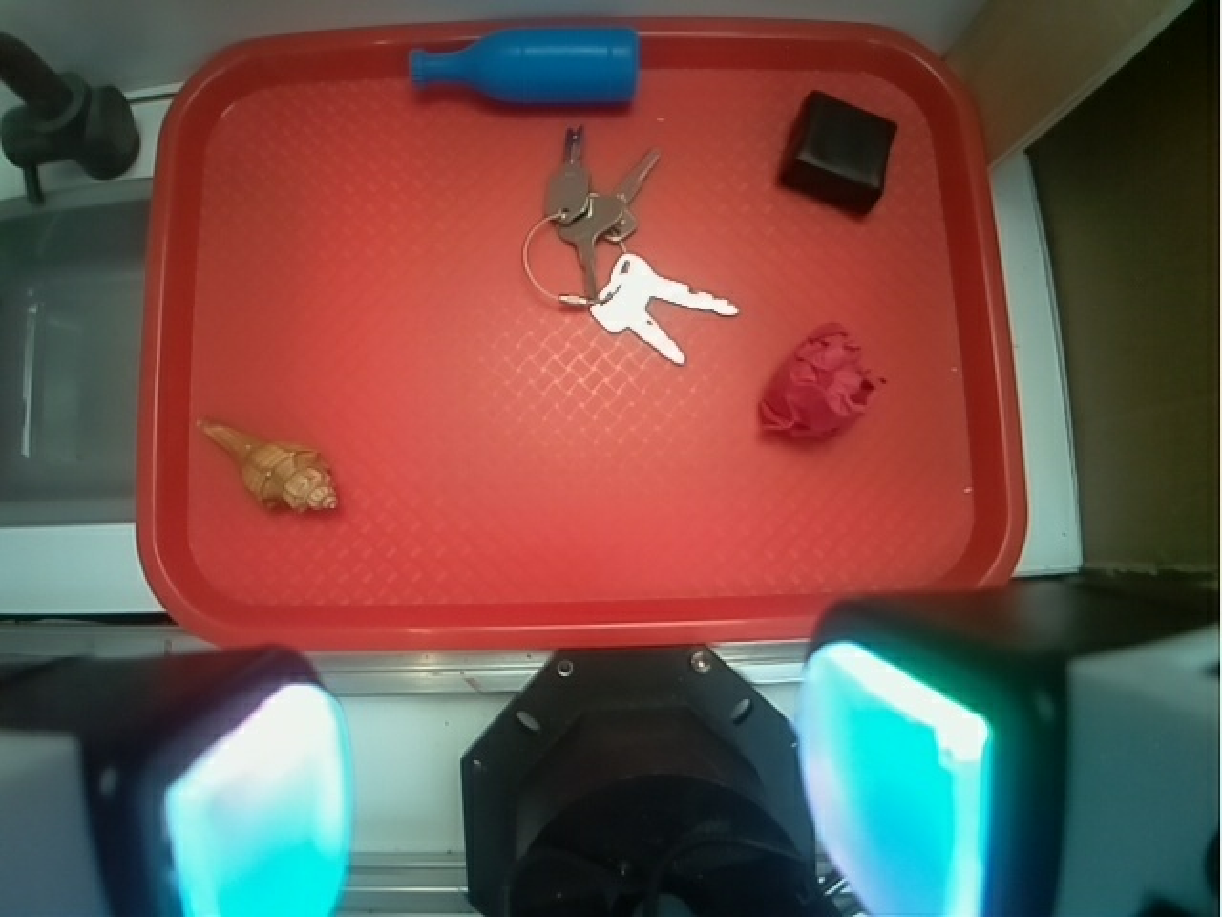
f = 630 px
**Question:** How much length does the tray have?
**Answer:** Approximately 42.2 cm.

**Question:** how wide the tray is?
**Answer:** Approximately 26.6 cm.

**Question:** Depth to the tray, please.
**Answer:** Approximately 29.0 cm.

**Question:** Depth reading at the red paper?
**Answer:** Approximately 29.4 cm.

